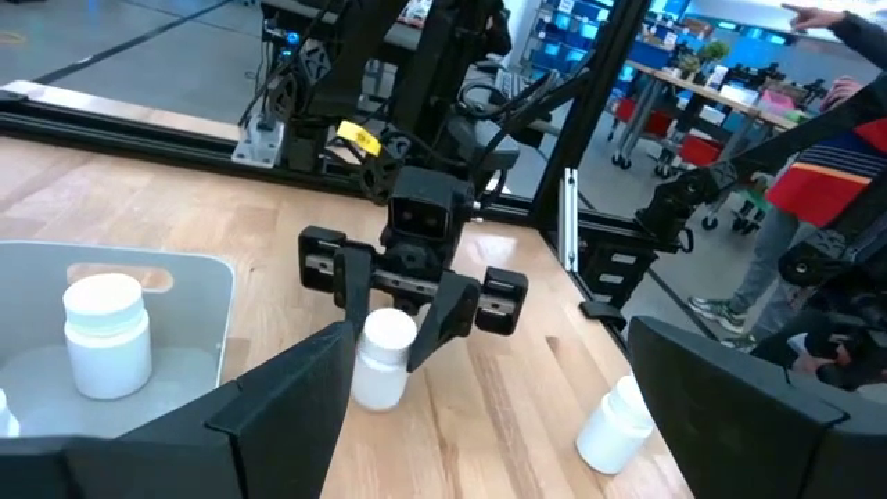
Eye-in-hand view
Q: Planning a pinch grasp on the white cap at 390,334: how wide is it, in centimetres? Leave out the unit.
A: 3.4
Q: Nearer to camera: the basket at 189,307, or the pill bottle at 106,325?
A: pill bottle
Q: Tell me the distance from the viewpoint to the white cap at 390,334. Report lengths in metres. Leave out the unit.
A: 0.299
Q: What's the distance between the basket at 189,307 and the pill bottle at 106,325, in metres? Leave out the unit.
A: 0.063
